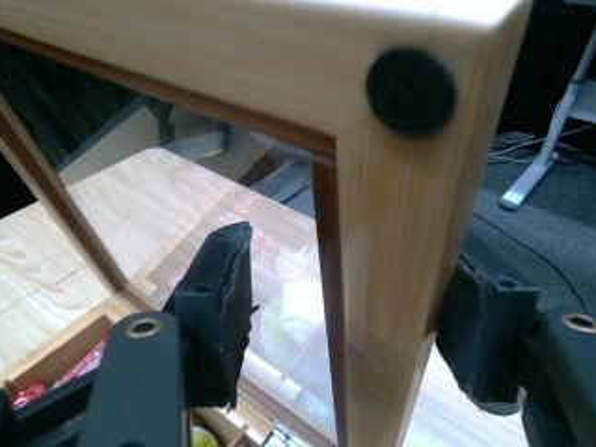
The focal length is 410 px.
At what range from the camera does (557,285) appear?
3.984 ft

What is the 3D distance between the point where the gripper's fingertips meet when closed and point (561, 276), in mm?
1399

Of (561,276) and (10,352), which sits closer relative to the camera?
(10,352)

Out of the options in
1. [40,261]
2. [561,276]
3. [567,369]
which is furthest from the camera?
[561,276]

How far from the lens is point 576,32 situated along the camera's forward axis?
154.7cm

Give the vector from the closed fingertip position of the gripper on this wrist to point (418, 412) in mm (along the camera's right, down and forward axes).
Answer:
(82, 138, 195)

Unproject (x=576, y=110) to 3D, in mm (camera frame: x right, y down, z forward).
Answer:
(1048, -425, 1504)

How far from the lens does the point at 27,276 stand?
0.422 m

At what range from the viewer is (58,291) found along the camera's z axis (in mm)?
405

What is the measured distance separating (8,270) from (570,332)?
1.665ft

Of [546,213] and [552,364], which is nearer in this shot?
[552,364]

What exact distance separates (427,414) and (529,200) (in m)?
1.479

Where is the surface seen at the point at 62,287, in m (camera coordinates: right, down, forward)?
(-0.238, 0.065, 0.409)

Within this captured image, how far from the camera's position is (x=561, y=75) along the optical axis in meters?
1.649

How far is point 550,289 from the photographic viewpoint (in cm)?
120.3

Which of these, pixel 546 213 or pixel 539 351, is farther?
pixel 546 213

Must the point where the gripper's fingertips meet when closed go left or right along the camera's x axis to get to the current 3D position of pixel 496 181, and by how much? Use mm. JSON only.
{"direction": "right", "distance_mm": 794}

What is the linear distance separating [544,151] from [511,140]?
8.96 inches

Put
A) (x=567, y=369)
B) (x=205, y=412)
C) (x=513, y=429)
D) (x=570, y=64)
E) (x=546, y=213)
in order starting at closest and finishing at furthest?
(x=567, y=369)
(x=205, y=412)
(x=513, y=429)
(x=546, y=213)
(x=570, y=64)

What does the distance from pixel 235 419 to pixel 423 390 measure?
6.44 inches

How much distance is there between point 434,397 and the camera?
0.317 metres

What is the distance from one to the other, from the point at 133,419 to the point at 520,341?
64 mm

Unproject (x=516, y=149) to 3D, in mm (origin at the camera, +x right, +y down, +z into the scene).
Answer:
(973, -328, 1784)

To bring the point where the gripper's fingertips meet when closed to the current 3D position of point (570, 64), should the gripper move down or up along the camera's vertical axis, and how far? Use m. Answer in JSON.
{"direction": "up", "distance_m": 0.648}

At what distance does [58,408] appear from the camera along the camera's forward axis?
62mm

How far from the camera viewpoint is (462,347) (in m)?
0.079

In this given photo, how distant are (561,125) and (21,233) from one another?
175.2 centimetres
